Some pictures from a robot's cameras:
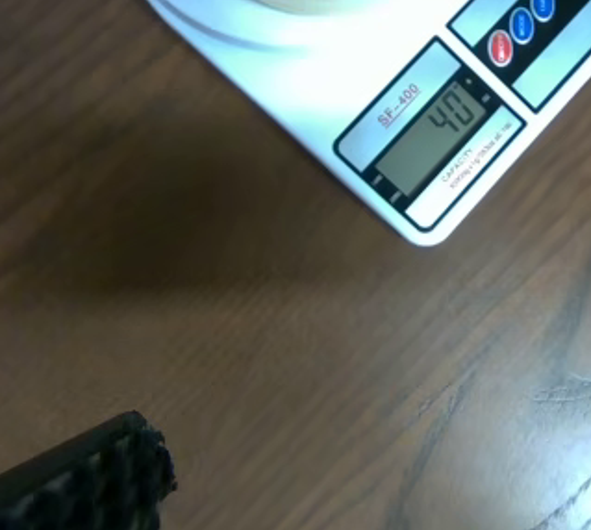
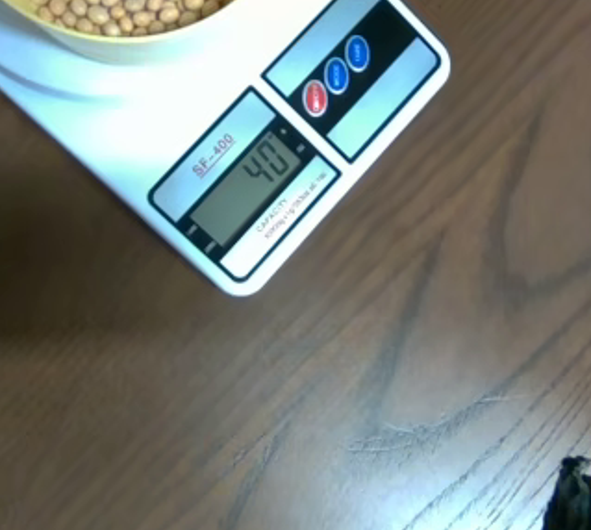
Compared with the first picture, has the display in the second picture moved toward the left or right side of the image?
Left.
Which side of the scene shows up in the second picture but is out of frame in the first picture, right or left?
Right.
